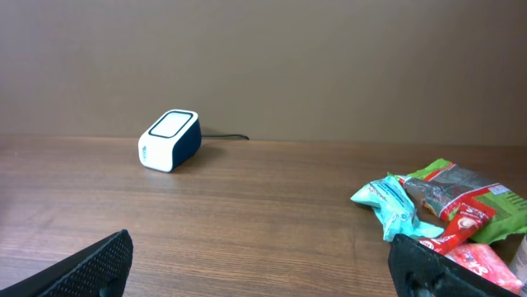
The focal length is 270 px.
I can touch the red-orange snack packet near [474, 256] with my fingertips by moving 223 millimeters to the right, 148 millimeters down and 135 millimeters forward.
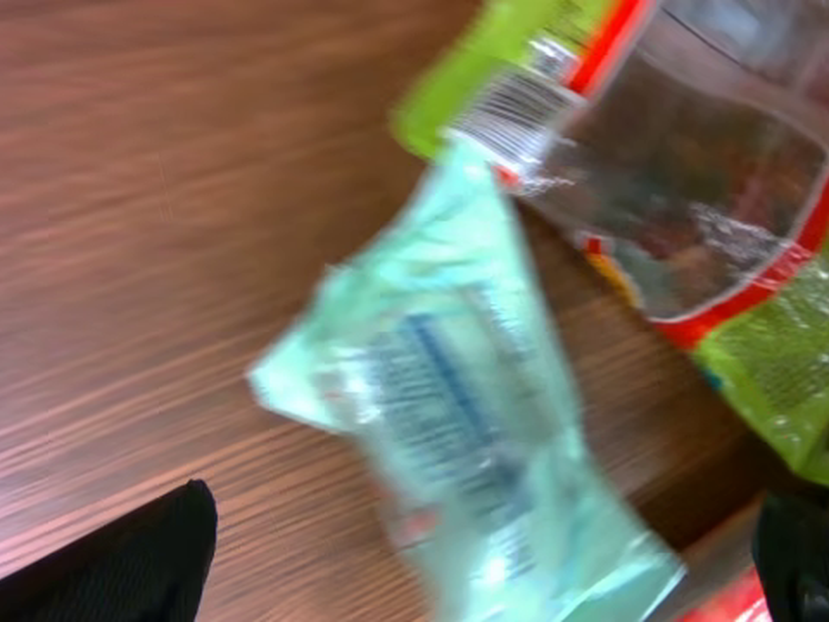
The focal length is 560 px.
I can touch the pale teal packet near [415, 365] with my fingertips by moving 16 millimeters to the left, 7 millimeters up and 38 millimeters forward.
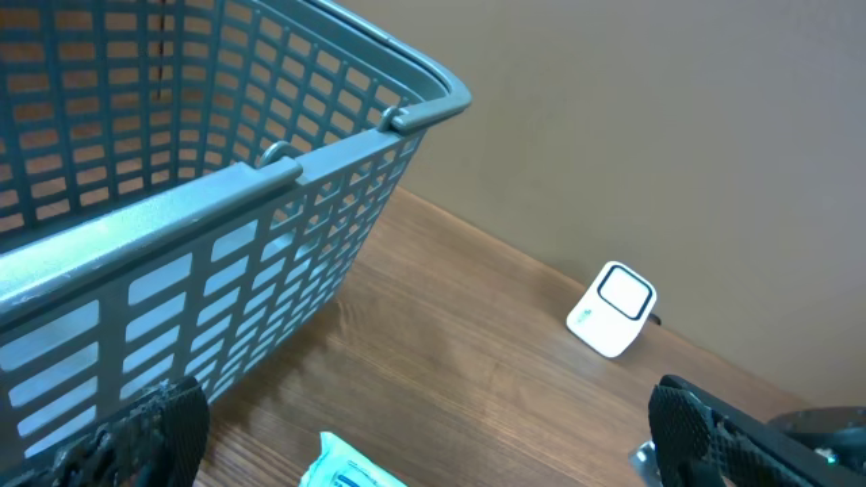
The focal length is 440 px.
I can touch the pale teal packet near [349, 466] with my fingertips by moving 66 millimeters to the left, 237 millimeters down and 162 millimeters forward.
